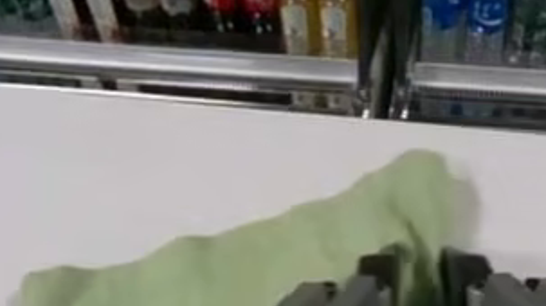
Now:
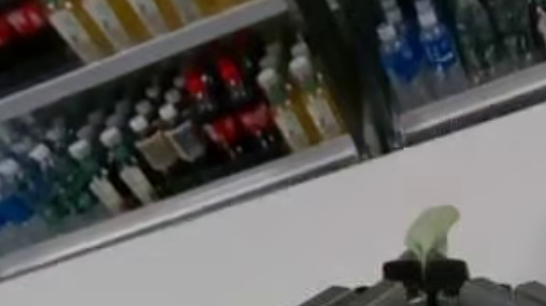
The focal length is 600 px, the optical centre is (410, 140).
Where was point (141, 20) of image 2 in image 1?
out of view
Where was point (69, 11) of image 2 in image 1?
out of view
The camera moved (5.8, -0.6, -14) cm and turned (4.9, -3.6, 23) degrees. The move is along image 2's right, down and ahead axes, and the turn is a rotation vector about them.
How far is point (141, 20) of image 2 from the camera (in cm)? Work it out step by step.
Same point in image 1: out of view, so can't triangulate
Depth by eye ≈ 111.4 cm
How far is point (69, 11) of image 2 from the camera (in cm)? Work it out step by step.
Same point in image 1: out of view, so can't triangulate
Depth by eye ≈ 109.5 cm
